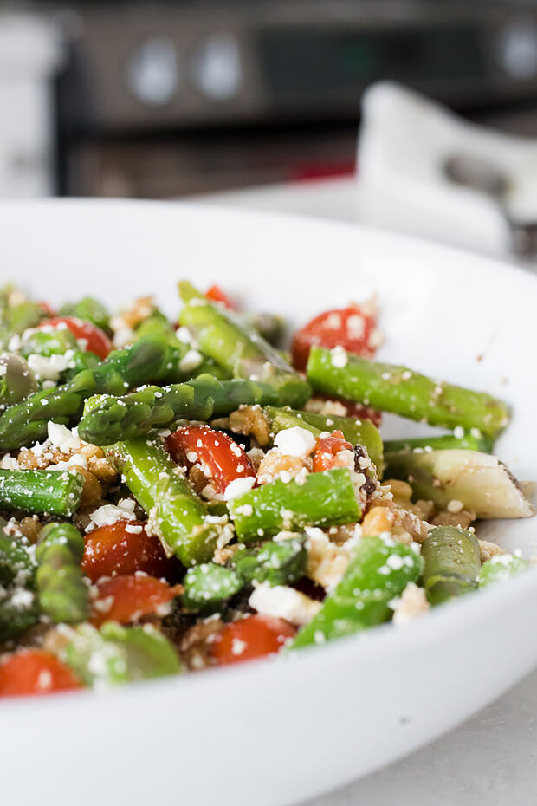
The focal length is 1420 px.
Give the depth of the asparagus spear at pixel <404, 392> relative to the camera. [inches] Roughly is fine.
15
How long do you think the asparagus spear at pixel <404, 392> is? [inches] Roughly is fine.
2
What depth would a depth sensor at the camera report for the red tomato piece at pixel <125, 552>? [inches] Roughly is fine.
12
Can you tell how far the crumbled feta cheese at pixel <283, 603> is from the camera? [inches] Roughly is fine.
11
